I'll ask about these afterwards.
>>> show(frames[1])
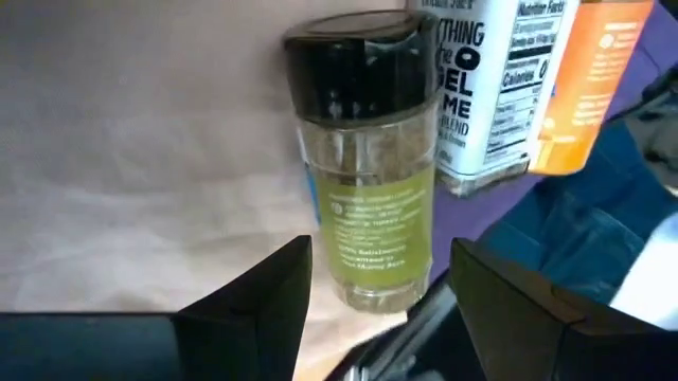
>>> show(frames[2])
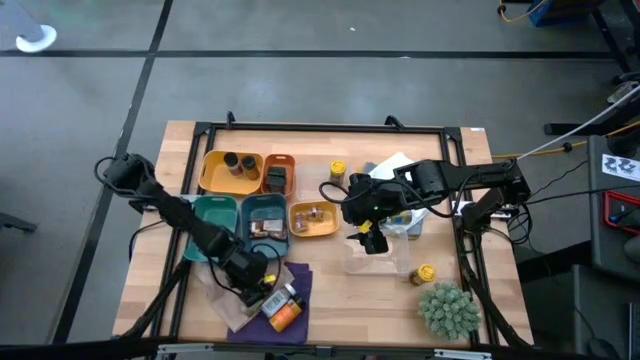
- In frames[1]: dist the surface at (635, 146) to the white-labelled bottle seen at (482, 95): 694 mm.
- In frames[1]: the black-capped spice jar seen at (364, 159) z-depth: 99 mm.
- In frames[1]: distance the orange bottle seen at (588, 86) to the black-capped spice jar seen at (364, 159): 97 mm.
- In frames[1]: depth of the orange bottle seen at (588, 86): 129 mm.
